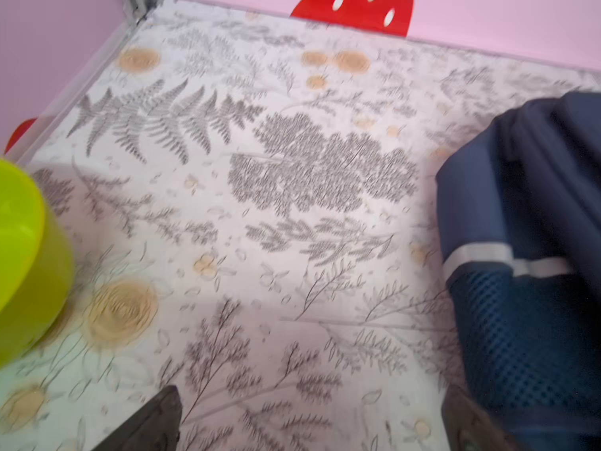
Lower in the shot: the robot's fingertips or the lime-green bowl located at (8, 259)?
the robot's fingertips
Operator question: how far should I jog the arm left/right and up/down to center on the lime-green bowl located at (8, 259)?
18.4 cm left / 0.9 cm up
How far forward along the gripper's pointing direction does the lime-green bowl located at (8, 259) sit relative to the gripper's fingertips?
8.2 cm
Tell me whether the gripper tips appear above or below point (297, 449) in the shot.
above
